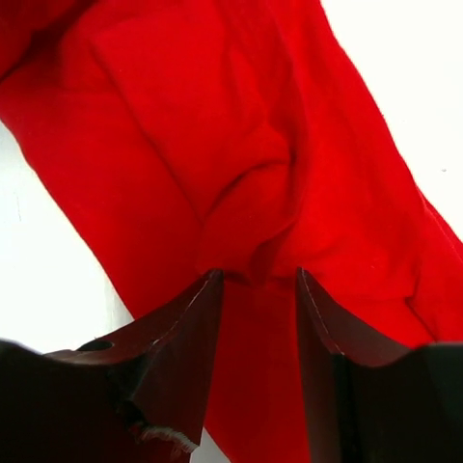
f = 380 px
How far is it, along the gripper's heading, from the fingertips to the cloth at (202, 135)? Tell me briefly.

Still 6.2 cm.

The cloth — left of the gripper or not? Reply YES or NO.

YES

